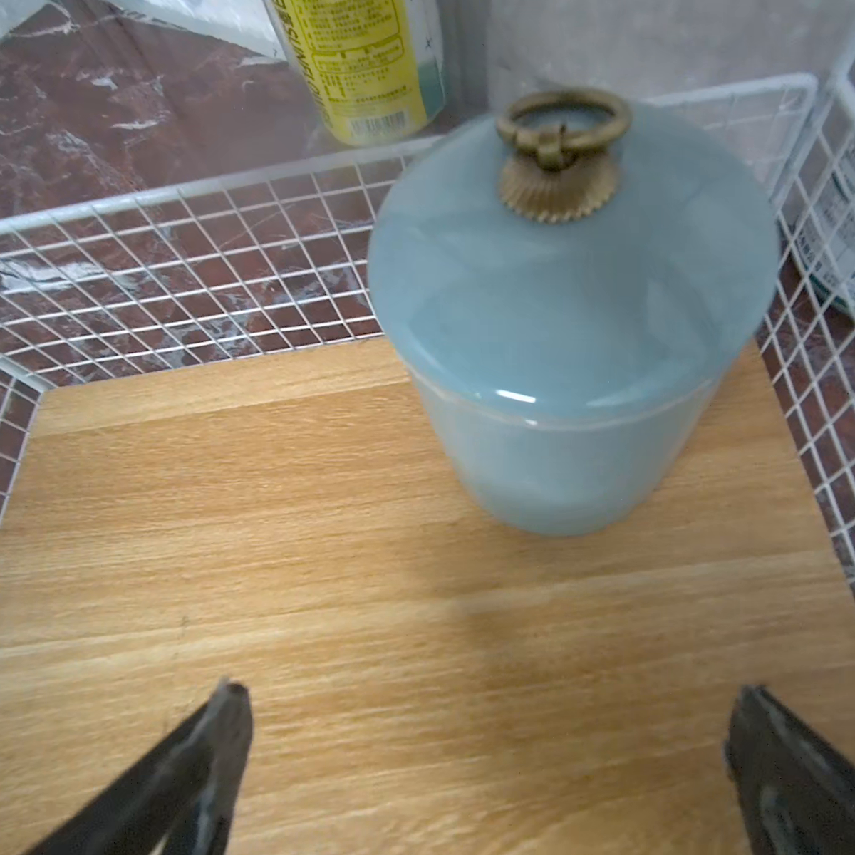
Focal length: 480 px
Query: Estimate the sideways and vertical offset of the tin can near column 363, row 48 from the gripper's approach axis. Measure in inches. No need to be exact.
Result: The alignment correction needed for the tin can near column 363, row 48 in the tool frame is 2 inches to the left and 5 inches up.
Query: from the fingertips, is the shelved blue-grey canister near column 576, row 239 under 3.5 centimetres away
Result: No.
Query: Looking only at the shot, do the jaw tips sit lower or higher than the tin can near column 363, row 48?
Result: The jaw tips are lower in the shot.
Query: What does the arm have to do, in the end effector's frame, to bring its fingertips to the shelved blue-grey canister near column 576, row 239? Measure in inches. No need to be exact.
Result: Move the gripper 1 inch to the right, 3 inches up and 1 inch forward.
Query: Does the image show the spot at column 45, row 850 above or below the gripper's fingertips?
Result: The spot at column 45, row 850 appears below the gripper's fingertips in the image.
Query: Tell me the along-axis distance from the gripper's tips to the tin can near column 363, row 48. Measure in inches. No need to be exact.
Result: 8 inches forward.
